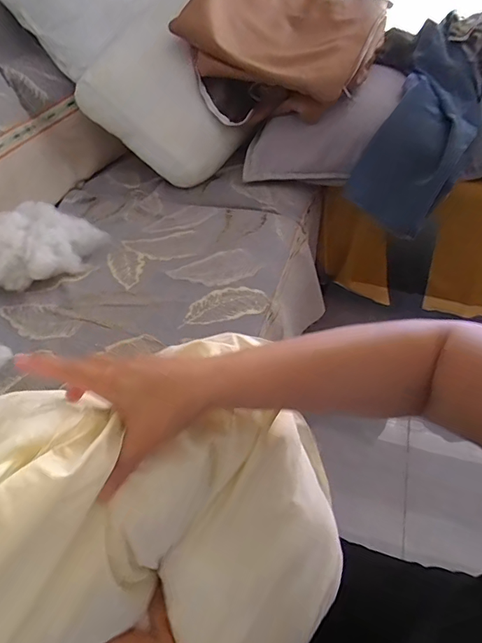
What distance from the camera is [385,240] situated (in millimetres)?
1158

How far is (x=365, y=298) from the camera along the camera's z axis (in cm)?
142.2

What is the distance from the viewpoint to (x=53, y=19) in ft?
3.521

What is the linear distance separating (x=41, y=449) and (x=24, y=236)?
24.30 inches

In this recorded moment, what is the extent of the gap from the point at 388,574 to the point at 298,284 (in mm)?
555

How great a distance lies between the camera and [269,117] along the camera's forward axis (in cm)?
107.0

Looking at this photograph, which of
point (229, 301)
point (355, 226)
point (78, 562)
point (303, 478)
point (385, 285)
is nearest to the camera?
point (78, 562)

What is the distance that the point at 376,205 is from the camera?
3.468 feet

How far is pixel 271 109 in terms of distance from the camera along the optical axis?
106.1cm

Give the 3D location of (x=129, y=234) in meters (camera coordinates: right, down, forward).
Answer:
(-0.247, -0.194, 0.981)

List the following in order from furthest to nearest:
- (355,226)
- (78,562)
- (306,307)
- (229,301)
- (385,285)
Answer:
1. (385,285)
2. (355,226)
3. (306,307)
4. (229,301)
5. (78,562)

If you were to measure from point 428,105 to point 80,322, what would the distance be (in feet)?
2.803

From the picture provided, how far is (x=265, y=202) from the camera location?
105.9cm

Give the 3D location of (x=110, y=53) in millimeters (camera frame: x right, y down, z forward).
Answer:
(-304, -624, 1019)

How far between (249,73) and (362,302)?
2.423 feet

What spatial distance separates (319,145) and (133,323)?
25.06 inches

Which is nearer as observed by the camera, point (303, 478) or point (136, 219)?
point (303, 478)

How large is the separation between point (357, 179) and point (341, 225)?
0.453 ft

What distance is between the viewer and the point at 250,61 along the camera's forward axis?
40.16 inches

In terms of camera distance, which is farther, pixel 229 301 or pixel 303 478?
pixel 229 301

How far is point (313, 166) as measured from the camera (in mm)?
1074

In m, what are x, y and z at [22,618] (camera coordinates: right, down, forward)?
(-0.144, 0.195, 0.297)

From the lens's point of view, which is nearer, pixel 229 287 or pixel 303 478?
pixel 303 478
